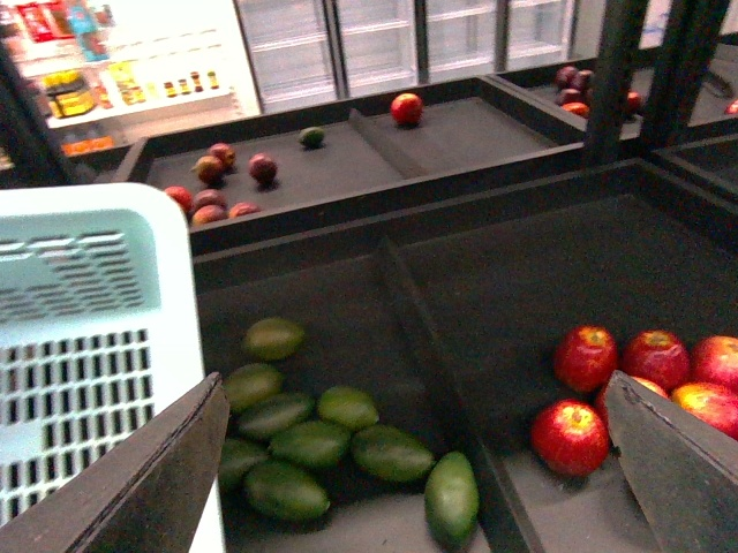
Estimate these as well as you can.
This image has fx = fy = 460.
Distance of pixel (185,234) from the lens, in mm? Roughly is fine. Just the number.
319
Depth to pixel (570,355), please. Give it in mm. Roughly is fine. Just the number.
595
Give the depth of pixel (408,442) relative to the camera. Give it in mm. Roughly is fine. Just the number.
545
